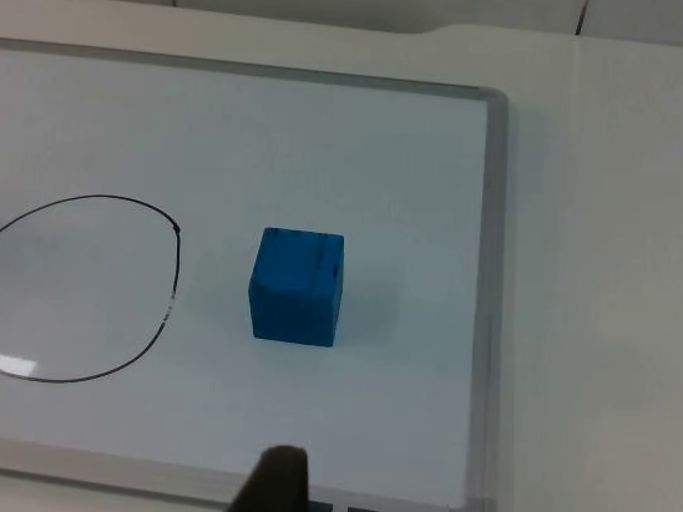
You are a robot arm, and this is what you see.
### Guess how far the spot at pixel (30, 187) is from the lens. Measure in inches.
22.2 inches

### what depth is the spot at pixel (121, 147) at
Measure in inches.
23.5 inches

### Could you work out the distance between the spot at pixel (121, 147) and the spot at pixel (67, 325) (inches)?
6.9 inches

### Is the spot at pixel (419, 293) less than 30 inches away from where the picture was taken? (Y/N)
Y

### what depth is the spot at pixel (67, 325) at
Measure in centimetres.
47.8 centimetres

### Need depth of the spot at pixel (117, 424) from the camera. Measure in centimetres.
43.2 centimetres

